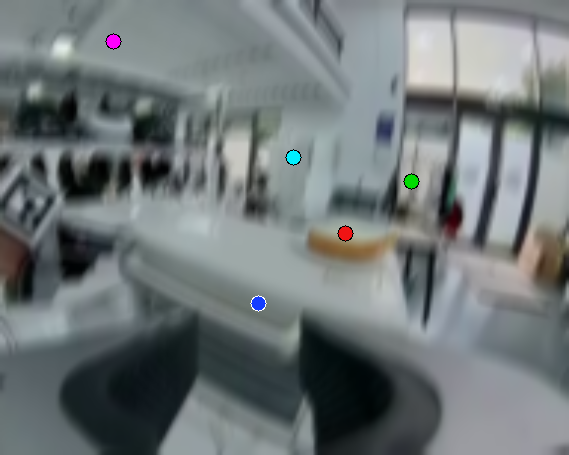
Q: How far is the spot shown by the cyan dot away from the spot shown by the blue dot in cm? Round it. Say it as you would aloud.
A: Four hundred twenty-three centimetres
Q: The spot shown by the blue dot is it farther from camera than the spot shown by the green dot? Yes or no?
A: No
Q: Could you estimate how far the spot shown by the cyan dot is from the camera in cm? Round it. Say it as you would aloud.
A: Four hundred twenty-five centimetres
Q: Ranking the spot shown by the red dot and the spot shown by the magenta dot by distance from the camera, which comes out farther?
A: The spot shown by the magenta dot
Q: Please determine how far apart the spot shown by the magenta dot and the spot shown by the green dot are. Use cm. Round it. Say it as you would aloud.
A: Four hundred eighty-three centimetres
